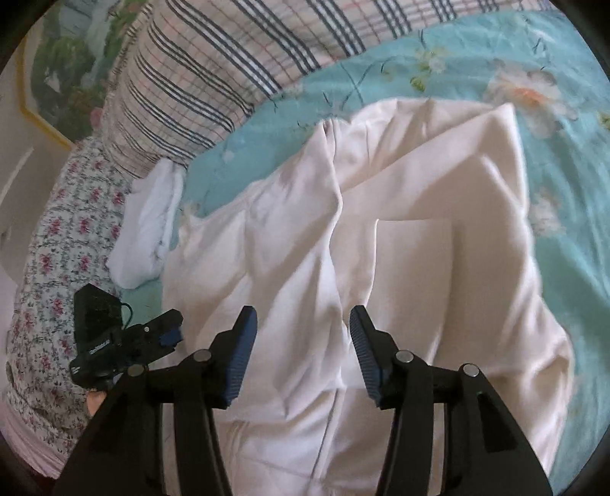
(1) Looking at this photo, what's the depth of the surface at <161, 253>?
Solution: 19.6 in
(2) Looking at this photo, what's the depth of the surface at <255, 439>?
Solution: 5.4 in
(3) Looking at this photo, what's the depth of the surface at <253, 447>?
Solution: 5.2 in
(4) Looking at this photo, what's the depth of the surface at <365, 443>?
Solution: 4.6 in
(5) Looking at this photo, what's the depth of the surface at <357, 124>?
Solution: 8.0 in
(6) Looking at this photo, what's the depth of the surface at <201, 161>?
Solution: 19.4 in
